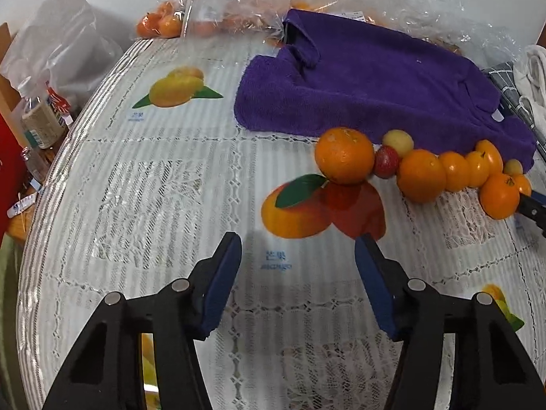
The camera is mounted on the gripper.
The large orange at pixel (345, 154) is staying where it is; to get the purple towel at pixel (340, 72) there, must it go farther from the camera or closer to it? -> Closer
Within the camera frame, is the purple towel at pixel (340, 72) situated up or down from the large orange at pixel (345, 154)? -> Up
Estimate the width of the large orange at pixel (345, 154): is it below 20mm? (yes/no) -> No
